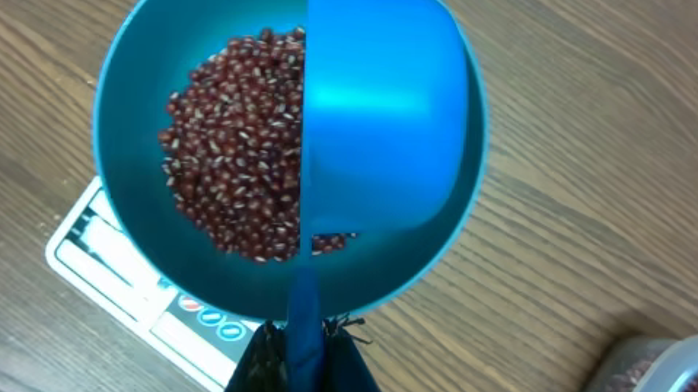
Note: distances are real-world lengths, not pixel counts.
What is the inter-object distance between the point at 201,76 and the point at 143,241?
96 millimetres

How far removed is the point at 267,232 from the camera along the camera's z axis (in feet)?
0.786

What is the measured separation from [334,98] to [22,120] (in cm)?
25.7

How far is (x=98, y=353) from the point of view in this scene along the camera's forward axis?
287 millimetres

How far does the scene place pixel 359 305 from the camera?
202 mm

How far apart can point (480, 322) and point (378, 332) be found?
2.59 inches

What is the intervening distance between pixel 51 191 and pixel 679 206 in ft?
1.328

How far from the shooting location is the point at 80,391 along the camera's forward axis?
286 mm

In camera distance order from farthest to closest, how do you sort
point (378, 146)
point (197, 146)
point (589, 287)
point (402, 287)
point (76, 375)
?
point (589, 287) → point (76, 375) → point (197, 146) → point (402, 287) → point (378, 146)

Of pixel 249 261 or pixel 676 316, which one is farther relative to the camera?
pixel 676 316

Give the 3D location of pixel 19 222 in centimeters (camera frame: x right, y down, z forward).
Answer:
(-20.6, 1.7, 28.1)

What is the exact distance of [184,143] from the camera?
0.236 metres

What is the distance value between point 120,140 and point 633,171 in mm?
310

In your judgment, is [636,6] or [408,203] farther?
[636,6]

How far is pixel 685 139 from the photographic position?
323mm

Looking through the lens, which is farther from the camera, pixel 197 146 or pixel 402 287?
pixel 197 146

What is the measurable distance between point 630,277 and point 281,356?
0.311m

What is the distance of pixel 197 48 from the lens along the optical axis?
24.0 cm

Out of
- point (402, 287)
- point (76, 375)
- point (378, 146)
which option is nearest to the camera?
point (378, 146)

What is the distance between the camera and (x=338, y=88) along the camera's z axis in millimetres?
124

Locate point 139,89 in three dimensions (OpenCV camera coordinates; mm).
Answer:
(-99, -50, 214)

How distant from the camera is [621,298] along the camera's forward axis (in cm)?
31.9

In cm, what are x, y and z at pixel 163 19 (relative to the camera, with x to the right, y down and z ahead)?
(-8.4, -8.0, 20.7)
